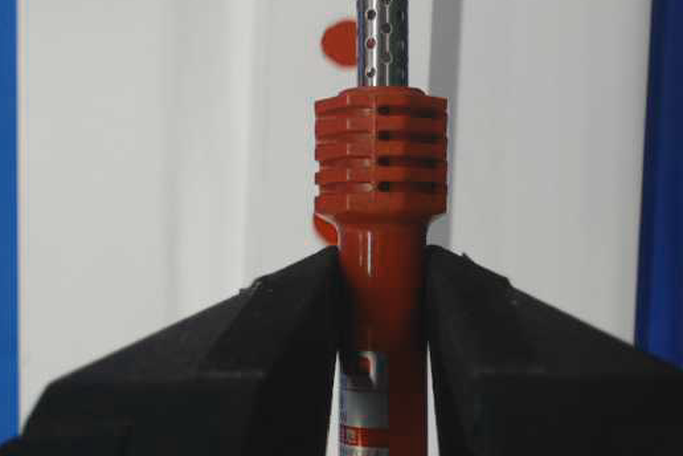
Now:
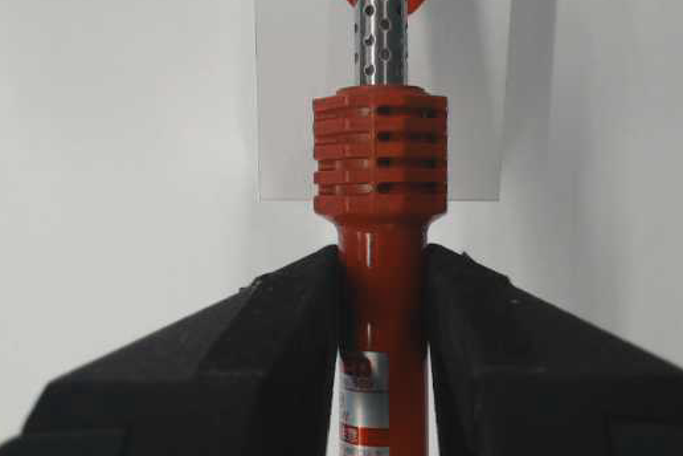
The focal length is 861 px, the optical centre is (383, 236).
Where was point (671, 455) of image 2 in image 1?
on the gripper
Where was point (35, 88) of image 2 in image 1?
[139, 287]
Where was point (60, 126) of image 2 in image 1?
[152, 314]
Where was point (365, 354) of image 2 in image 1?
moved
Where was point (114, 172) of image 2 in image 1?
hidden
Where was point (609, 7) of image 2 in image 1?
[526, 253]
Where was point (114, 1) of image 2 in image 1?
[200, 234]
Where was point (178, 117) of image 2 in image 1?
hidden
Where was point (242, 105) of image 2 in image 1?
hidden
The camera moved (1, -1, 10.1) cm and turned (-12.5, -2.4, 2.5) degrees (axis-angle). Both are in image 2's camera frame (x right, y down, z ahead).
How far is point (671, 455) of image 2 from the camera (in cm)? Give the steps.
Same point in image 1: it moves with the camera, so can't triangulate
Depth ~ 7.3 cm
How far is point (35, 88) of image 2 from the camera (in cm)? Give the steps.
Same point in image 1: (139, 287)
Lens distortion: small
With the camera's turn undone = (139, 287) rotated by (12.5, 2.4, -2.5) degrees = (174, 108)
Shift in x = 174 - 35 = 139 px
Pixels from centre = 174 - 383 = -209 px
Depth = (focal length * move right - pixels from centre * move ahead) / shift = (861 * 1 - (-209) * 10.1) / 139 = (861 - (-2110.9)) / 139 = 2971.9 / 139 = 21.4 cm
